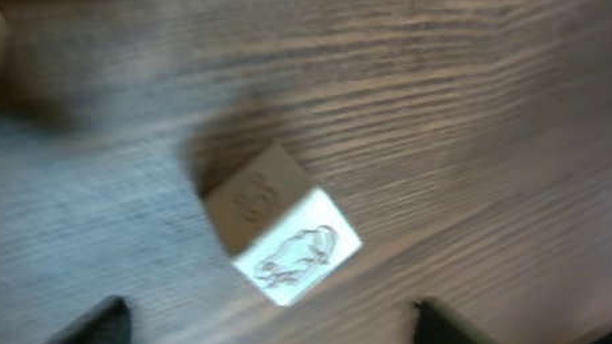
how much to move the arm left or right and up or down so it lines up with the white block seen at (287, 236)
I need it in millimeters. Roughly is fine.
Right by 7 mm, then up by 5 mm
Tell me whether the jaws would still fall short of the white block seen at (287, 236) once pushed 54 mm along their axis. Return a boolean.
False
